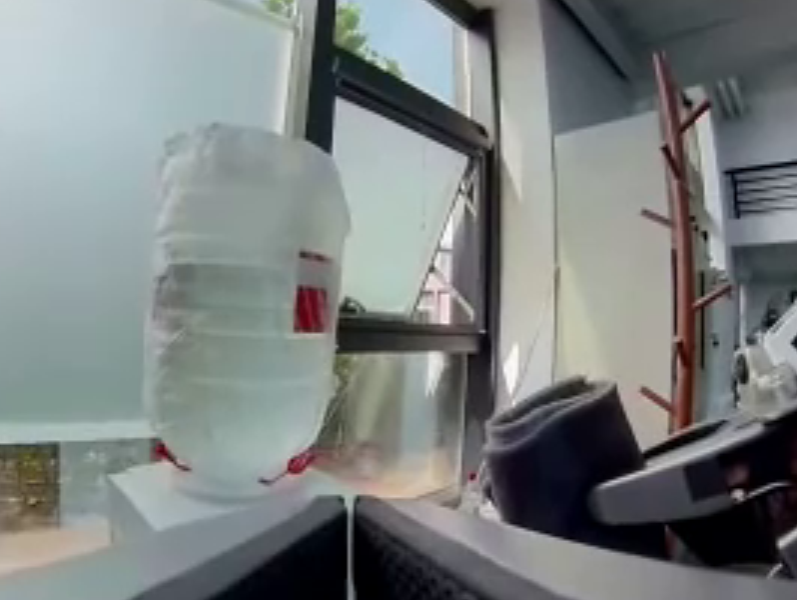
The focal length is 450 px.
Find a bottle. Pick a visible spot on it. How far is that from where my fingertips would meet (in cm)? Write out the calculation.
Where the fingertips would meet: at (371, 481), depth ≈ 11.0 cm
Bottle: at (247, 310), depth ≈ 51.6 cm
Forward = object depth - fingertip depth = 51.6 - 11.0 = 40.6 cm
Right of the fingertips ≈ -11.6 cm
Down from the fingertips ≈ -1.0 cm
Distance = sqrt(forward^2 + right^2 + down^2) = sqrt(40.6^2 + (-11.6)^2 + (-1.0)^2) = 42.2 cm
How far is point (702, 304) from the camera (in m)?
0.783
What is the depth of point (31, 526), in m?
0.898
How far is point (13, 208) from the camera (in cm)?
87.0
